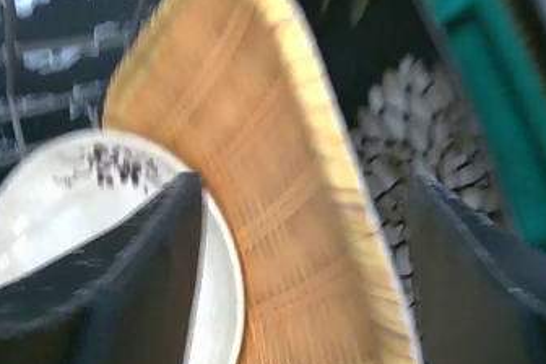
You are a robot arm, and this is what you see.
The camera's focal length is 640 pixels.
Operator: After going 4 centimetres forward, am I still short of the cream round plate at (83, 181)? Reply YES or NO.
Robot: YES
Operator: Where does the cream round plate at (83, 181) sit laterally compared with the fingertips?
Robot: Left by 4.4 inches
